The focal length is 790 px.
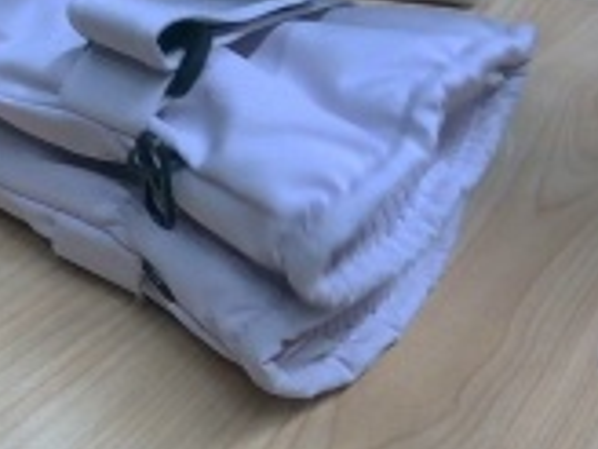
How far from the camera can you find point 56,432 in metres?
0.159

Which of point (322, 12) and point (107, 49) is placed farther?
point (322, 12)

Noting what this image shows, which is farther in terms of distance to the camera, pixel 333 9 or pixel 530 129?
pixel 530 129

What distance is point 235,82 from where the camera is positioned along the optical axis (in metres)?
0.161

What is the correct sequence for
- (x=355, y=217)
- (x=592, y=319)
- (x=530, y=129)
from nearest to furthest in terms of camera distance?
(x=355, y=217) < (x=592, y=319) < (x=530, y=129)

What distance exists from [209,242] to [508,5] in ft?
1.031

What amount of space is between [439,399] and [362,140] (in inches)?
2.65

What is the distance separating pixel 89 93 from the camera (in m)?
0.165

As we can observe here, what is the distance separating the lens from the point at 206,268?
167 millimetres

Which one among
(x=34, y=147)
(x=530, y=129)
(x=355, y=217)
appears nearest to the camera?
(x=355, y=217)

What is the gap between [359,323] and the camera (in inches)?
7.23

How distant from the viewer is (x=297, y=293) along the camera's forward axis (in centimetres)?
15.8

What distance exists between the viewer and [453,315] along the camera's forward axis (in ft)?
0.700

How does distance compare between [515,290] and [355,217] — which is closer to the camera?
[355,217]

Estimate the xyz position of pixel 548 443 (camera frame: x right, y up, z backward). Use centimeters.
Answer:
(5.2, -4.6, -18.3)

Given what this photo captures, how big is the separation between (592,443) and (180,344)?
91mm

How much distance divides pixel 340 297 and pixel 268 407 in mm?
36

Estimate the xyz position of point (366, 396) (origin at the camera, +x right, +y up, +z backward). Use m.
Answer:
(0.014, -0.038, -0.184)

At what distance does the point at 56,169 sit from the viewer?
0.191 meters

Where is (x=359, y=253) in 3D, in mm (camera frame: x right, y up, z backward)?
(11, -5, -158)

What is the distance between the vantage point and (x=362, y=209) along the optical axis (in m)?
0.148

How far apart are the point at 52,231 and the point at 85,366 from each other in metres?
0.039
